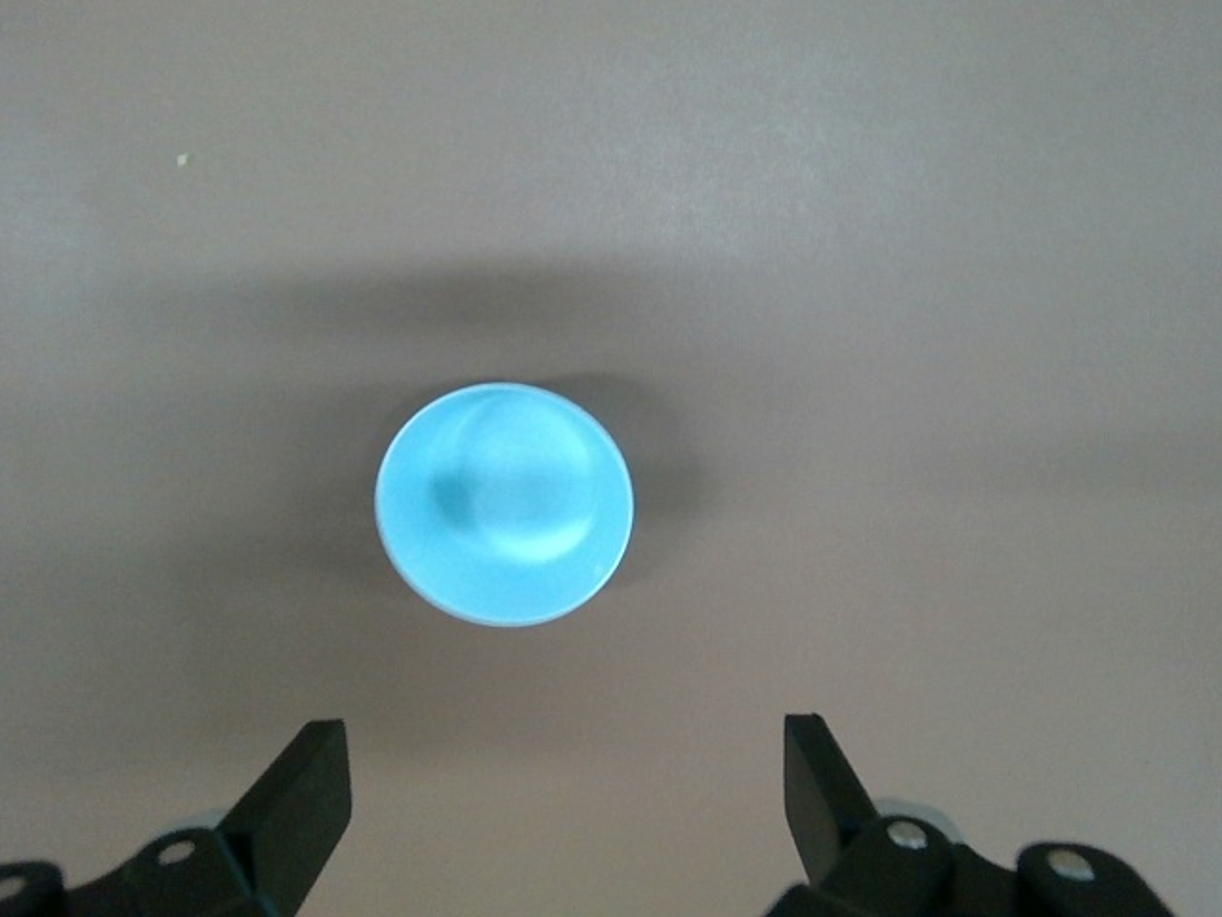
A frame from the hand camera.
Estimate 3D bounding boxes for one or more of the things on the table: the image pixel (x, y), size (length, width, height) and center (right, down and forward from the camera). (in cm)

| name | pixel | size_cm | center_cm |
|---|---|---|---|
| light blue bowl | [497, 503] | [11.8, 11.6, 4.1] | [-5.2, 2.0, 37.1] |

